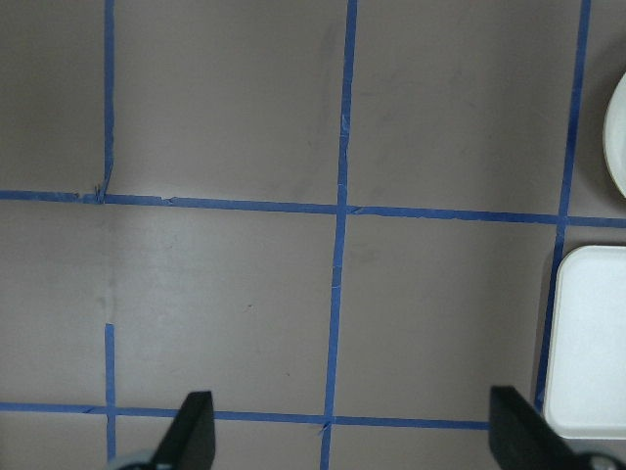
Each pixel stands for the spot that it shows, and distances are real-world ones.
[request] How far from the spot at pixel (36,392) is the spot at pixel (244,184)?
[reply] ~0.334 metres
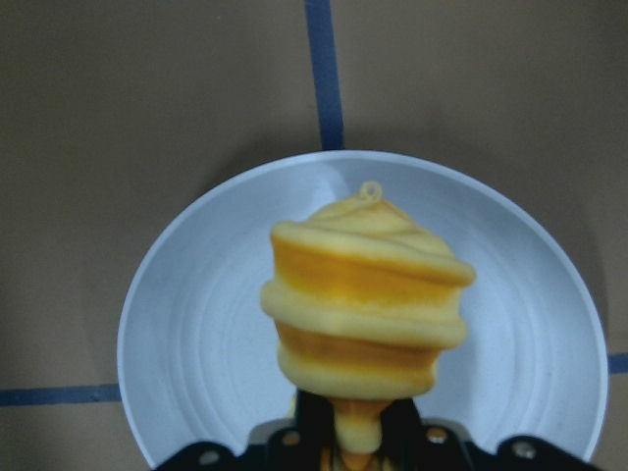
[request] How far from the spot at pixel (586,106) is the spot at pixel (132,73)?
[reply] ~0.184 metres
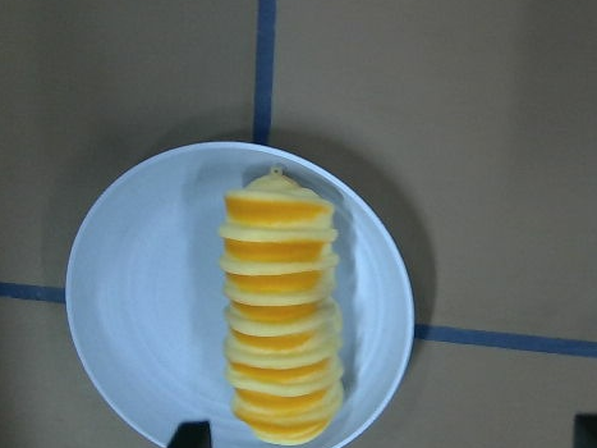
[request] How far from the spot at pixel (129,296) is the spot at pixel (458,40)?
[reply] ~0.243 metres
